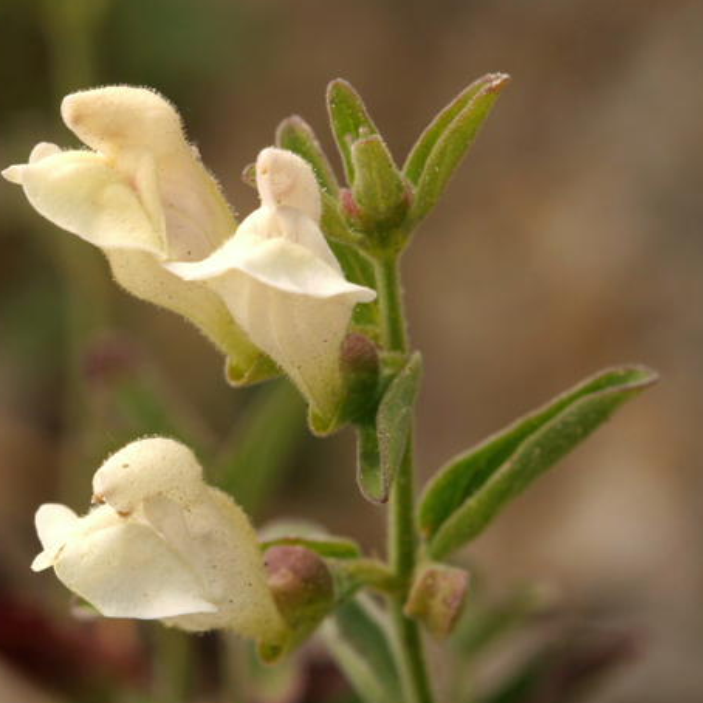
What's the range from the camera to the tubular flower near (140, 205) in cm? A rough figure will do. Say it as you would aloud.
nine centimetres

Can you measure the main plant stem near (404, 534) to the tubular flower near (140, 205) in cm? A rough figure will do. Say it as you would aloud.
two centimetres

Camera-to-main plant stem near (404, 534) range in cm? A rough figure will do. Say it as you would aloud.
nine centimetres

